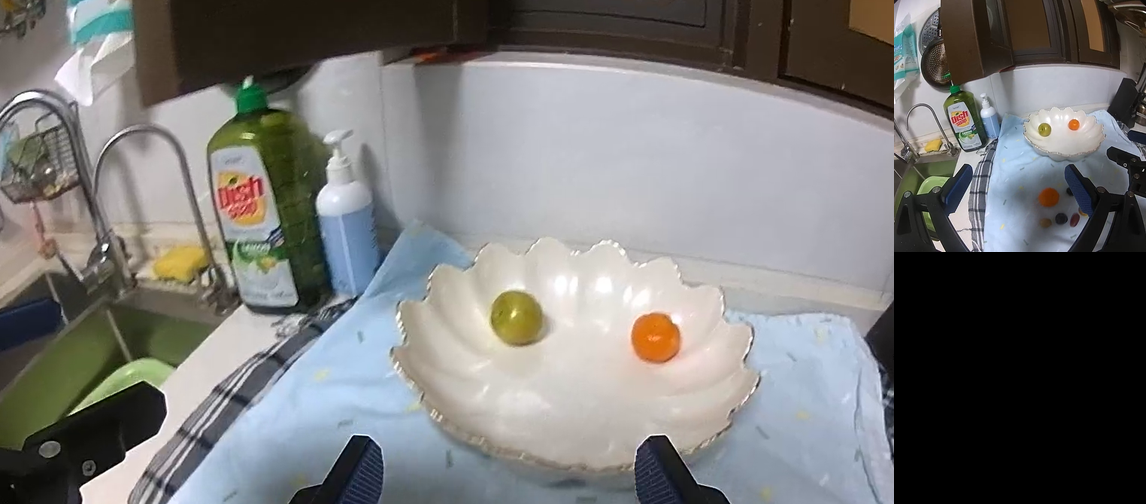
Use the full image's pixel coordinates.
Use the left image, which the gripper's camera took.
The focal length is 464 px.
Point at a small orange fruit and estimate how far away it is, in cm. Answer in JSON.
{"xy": [656, 338], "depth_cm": 38.5}
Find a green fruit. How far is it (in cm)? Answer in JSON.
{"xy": [516, 316], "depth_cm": 39.9}
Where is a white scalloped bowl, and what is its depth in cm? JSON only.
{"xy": [577, 400], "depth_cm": 36.9}
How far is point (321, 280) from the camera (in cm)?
47.8
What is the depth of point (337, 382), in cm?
38.3
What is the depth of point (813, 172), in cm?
37.4
